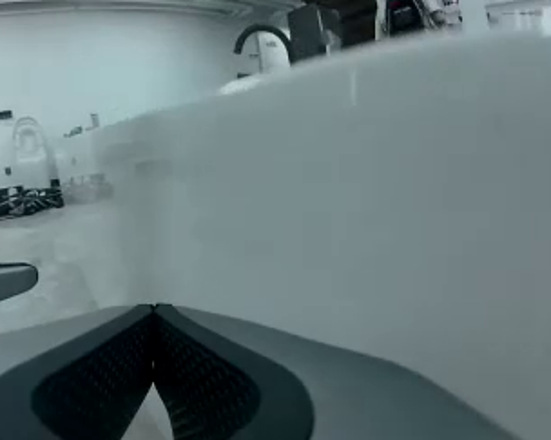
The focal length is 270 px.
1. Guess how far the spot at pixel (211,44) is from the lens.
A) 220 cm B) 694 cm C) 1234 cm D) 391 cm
D)
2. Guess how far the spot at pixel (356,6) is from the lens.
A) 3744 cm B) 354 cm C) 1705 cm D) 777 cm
B)
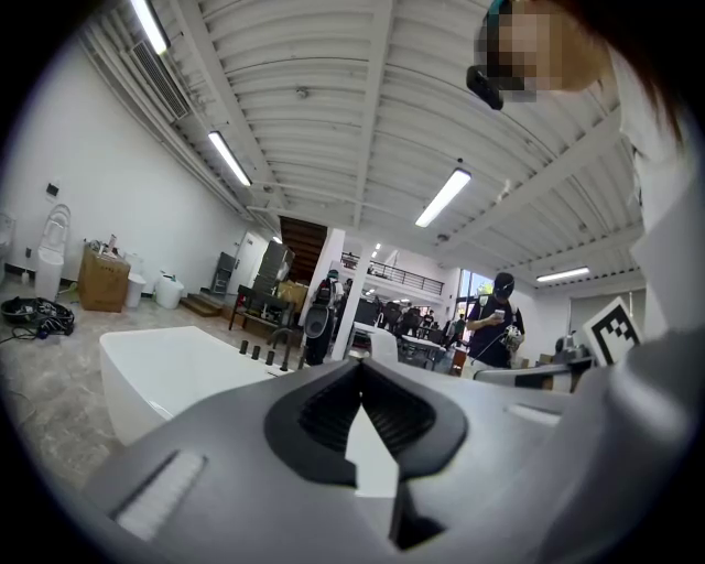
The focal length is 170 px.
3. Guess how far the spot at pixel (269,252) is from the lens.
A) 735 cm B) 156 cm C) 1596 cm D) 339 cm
D)
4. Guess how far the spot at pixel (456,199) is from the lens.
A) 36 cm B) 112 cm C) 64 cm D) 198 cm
D)
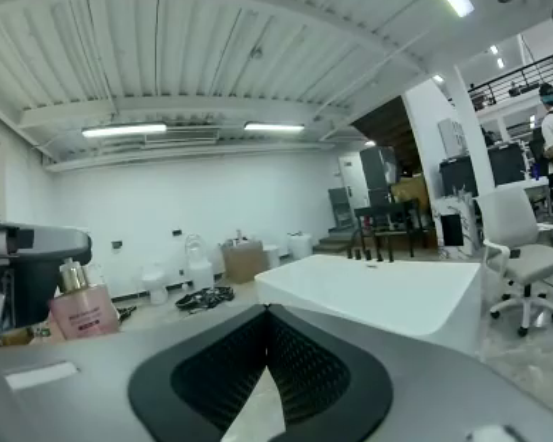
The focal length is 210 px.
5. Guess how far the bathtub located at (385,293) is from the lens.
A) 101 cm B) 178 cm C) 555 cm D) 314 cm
A)
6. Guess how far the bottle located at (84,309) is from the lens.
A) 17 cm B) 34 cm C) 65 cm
A)
